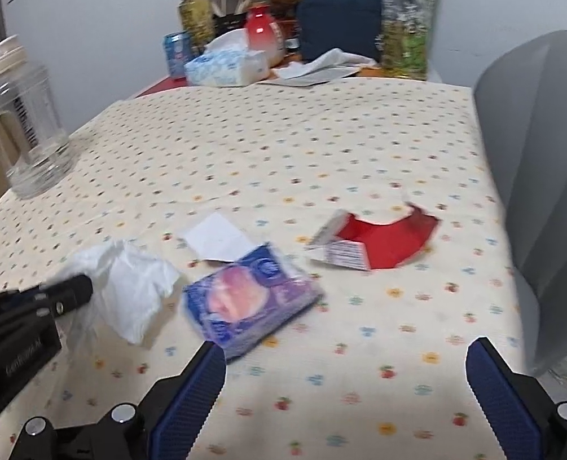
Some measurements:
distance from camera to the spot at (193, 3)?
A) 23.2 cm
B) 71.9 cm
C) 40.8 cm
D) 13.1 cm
B

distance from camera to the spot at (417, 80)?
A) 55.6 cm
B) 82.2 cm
A

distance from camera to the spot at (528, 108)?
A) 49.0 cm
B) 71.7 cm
A

